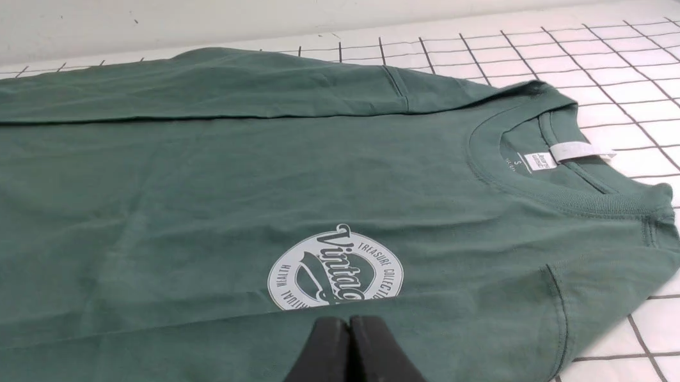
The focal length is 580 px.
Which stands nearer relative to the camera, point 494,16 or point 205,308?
point 205,308

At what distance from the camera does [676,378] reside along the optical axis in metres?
0.284

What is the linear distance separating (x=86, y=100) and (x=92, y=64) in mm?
133

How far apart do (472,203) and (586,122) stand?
16.9 cm

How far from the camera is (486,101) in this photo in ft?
1.795

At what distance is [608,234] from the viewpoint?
367 millimetres

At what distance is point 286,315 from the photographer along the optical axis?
0.323 metres

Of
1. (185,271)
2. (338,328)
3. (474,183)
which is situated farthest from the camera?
(474,183)

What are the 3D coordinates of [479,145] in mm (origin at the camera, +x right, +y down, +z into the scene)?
(113, -37, 476)

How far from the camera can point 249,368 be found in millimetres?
293

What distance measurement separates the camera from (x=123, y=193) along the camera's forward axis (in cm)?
44.8

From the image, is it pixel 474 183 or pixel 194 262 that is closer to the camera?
pixel 194 262

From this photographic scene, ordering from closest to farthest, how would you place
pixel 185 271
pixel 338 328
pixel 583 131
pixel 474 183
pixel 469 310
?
pixel 338 328 < pixel 469 310 < pixel 185 271 < pixel 474 183 < pixel 583 131

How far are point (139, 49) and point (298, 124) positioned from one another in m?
0.326

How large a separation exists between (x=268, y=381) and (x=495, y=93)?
1.218 ft

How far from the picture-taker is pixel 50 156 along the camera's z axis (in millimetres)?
502

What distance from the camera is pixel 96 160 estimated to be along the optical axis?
493mm

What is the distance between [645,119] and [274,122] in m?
0.324

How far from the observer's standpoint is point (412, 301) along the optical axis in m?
0.325

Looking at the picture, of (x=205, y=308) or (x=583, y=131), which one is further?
(x=583, y=131)

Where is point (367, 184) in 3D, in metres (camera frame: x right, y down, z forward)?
(0.021, -0.005, 0.436)

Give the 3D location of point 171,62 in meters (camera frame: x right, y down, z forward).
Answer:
(-0.195, -0.149, 0.673)

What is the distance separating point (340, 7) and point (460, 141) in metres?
0.331
